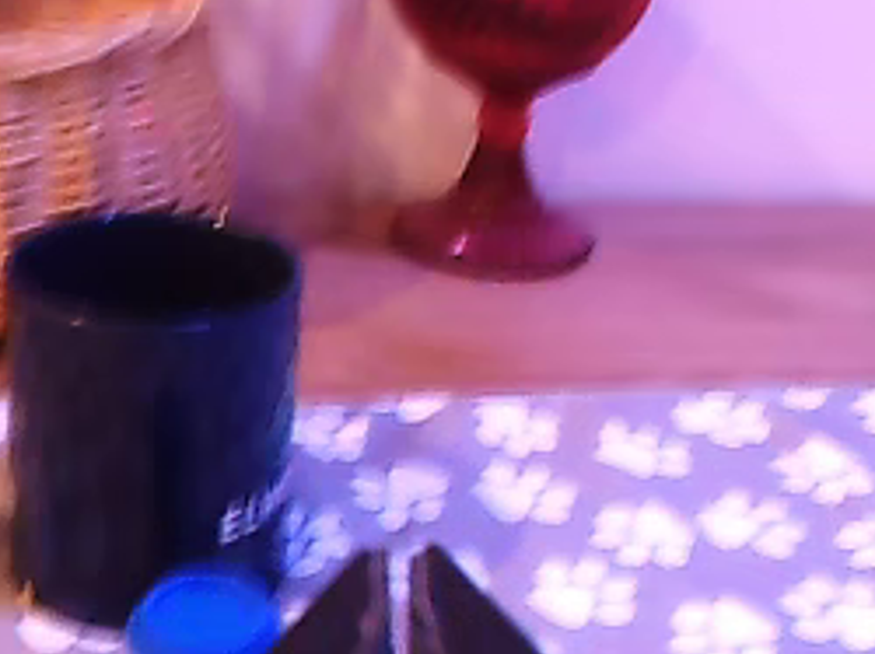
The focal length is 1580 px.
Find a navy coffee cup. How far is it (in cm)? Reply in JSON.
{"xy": [187, 452], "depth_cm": 41.2}
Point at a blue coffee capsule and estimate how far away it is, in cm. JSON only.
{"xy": [208, 620], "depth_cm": 37.4}
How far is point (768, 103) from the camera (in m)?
0.772
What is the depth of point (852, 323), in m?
0.655
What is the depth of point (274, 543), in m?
0.448
